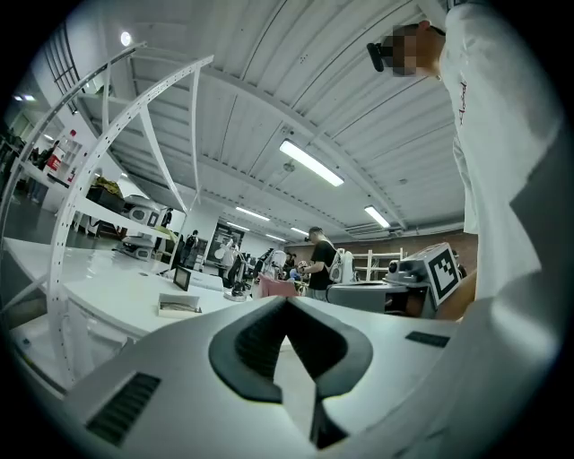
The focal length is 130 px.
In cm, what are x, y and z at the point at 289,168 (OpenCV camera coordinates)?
(4.8, -91.4, 201.2)

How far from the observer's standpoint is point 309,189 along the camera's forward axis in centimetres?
311.9

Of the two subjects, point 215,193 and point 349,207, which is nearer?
point 349,207

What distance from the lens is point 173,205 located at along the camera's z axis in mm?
1488

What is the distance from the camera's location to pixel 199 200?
4.402 meters

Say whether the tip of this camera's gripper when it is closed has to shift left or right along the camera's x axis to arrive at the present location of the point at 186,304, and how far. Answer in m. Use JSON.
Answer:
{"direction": "left", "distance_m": 0.390}

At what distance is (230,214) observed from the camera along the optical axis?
459.1 centimetres

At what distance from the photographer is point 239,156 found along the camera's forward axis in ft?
8.157

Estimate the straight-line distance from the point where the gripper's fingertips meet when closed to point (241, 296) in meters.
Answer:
0.814

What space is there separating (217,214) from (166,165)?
3.599 m

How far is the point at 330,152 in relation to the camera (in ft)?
5.720

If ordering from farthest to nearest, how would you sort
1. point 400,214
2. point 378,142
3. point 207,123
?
point 400,214 > point 207,123 > point 378,142

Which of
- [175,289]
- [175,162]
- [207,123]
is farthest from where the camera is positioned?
[207,123]

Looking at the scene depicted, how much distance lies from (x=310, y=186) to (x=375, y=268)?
3.150 metres

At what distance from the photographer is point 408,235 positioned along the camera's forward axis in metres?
3.275

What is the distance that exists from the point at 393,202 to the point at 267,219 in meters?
3.616

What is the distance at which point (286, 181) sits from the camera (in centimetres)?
300.6

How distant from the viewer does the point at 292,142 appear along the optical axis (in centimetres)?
159.8

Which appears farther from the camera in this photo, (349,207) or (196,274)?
(349,207)

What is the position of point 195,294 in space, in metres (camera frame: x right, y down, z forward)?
(-0.498, 0.368, 0.614)

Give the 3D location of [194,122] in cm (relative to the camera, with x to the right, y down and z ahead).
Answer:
(-70.7, -81.0, 76.4)

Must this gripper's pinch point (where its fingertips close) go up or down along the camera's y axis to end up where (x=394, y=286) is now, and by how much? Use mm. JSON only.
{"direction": "down", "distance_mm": 24}

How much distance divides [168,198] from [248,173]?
202.1 centimetres

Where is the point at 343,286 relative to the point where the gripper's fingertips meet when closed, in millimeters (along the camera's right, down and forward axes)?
(70, 27, 56)

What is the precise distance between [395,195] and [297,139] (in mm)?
2408

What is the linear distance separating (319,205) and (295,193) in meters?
0.828

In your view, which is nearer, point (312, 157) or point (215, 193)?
point (312, 157)
